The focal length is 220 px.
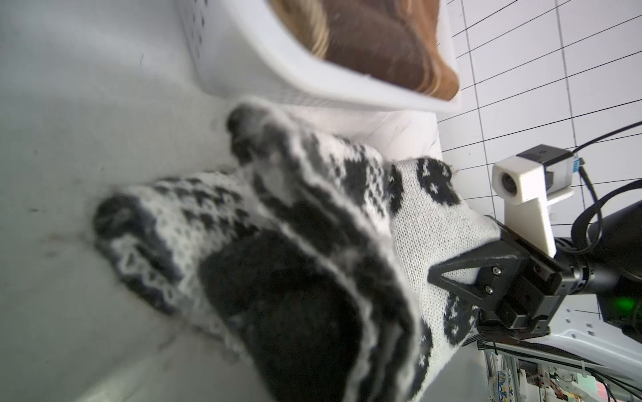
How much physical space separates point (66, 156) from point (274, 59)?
0.364 ft

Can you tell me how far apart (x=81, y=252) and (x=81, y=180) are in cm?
3.2

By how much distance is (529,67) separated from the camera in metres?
0.528

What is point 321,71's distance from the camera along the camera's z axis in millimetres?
93

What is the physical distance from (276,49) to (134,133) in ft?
0.338

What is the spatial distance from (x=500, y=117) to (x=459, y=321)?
1.900ft

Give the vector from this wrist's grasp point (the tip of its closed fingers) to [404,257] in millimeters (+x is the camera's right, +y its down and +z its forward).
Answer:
(60, -10, 75)

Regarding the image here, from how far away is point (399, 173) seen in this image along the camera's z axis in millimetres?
174

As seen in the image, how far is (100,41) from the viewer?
117 mm

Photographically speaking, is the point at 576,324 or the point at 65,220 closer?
the point at 65,220

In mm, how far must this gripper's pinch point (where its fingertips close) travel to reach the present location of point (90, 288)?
114

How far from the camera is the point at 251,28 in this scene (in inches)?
2.79

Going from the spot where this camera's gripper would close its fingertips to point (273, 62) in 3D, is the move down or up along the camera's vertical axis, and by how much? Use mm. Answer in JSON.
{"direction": "up", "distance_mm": 94}

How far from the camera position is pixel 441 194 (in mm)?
187

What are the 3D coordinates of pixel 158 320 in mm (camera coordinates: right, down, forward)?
(-94, 63, 126)

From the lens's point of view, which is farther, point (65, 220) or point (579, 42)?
point (579, 42)

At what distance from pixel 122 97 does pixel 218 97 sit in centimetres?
5.6

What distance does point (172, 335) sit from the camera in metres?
0.130

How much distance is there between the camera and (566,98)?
0.497m

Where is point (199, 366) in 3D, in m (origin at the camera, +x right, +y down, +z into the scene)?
(-0.078, 0.097, 0.139)

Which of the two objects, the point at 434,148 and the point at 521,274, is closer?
the point at 521,274

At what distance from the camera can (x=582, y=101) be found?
1.583ft

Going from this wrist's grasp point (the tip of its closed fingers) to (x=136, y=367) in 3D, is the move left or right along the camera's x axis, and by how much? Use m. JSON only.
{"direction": "left", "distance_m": 0.099}

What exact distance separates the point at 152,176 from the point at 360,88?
126mm

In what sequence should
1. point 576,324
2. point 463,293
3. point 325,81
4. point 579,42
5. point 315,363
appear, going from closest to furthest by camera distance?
point 315,363, point 325,81, point 463,293, point 576,324, point 579,42

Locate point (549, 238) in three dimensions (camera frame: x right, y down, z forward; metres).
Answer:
(0.182, 0.029, 0.182)

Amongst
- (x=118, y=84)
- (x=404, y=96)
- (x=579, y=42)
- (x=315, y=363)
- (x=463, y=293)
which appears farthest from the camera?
(x=579, y=42)
